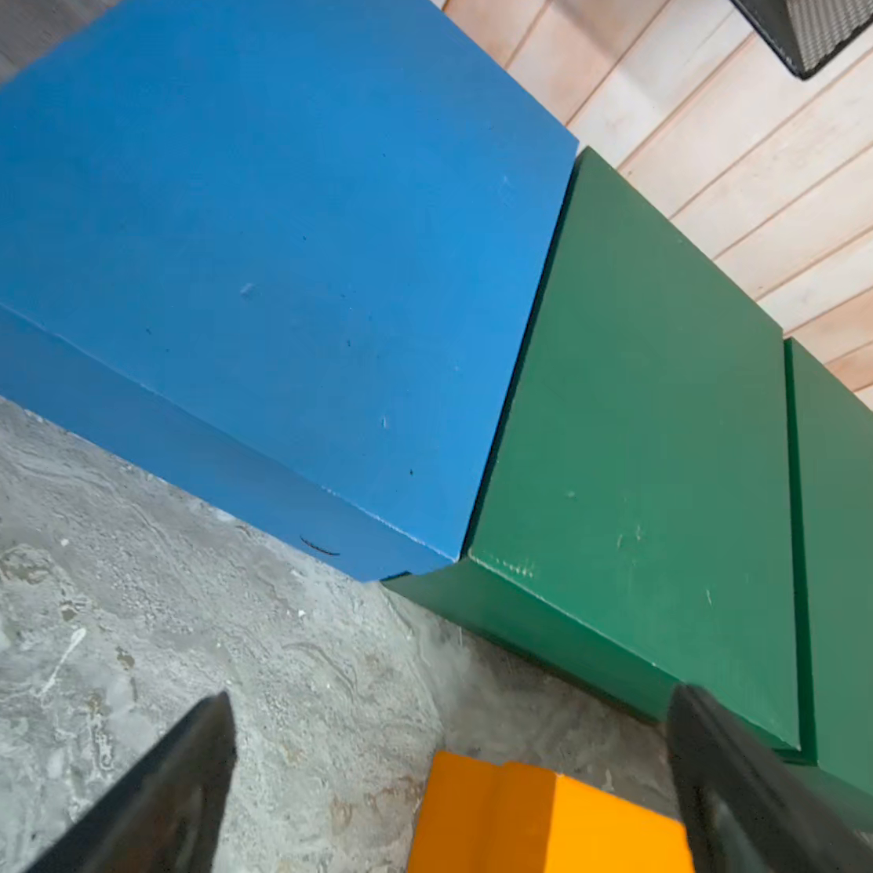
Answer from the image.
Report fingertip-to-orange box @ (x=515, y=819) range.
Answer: 19.2 centimeters
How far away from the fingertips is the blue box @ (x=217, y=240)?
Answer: 20.7 centimeters
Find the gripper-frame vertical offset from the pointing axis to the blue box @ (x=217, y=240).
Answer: 4.7 centimeters up
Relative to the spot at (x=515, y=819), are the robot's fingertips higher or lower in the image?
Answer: higher
